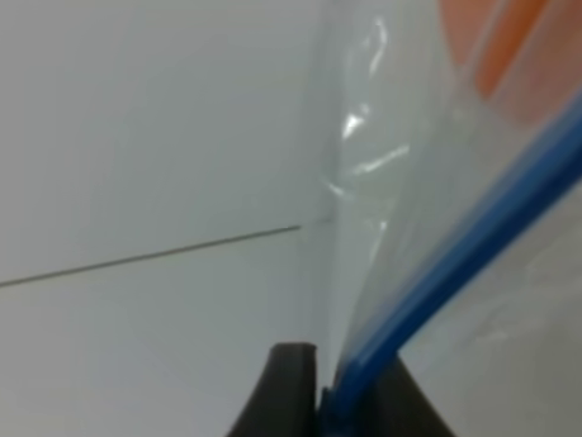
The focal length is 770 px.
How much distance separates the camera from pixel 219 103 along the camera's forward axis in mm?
358

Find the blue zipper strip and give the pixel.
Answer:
(511, 195)

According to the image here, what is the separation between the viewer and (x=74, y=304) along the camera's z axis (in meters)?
0.403

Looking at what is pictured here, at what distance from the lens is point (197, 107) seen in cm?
35.7

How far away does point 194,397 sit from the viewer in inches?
14.04

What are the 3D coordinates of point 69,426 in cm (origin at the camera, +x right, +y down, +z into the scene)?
(-10.3, 9.7, 36.5)

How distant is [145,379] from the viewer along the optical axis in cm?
36.8

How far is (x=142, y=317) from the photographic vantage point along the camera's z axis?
0.389m

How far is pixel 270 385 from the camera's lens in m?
0.105

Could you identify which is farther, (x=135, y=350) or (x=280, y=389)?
(x=135, y=350)

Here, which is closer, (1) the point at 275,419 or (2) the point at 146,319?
(1) the point at 275,419

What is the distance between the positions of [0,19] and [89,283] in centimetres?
15.0

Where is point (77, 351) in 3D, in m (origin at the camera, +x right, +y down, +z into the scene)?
(-0.105, 0.066, 0.385)

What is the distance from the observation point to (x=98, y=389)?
37.2 cm

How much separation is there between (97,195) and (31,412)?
4.22 inches

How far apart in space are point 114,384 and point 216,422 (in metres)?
0.057
